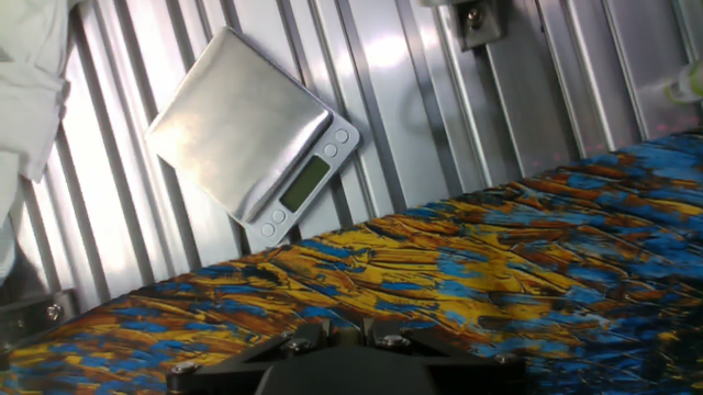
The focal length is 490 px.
### Judge whether pixel column 309, row 288 lies more than 260 mm away from the camera. (Y/N)
Y

### I want to know how far pixel column 69, row 55 is from the camera. Use millimetres. A rough figure will do.
Relative to the camera, pixel column 69, row 55 sits at a depth of 378 mm.

### From this vantage point, how far off is pixel column 453, row 326 (millimetres)? A rough figure will do.
The image puts pixel column 453, row 326 at a depth of 340 mm.

### For pixel column 651, row 109 and pixel column 77, row 263, which is farther from the camera?
Comparing how far pixel column 651, row 109 and pixel column 77, row 263 are from the camera, the farther is pixel column 77, row 263.

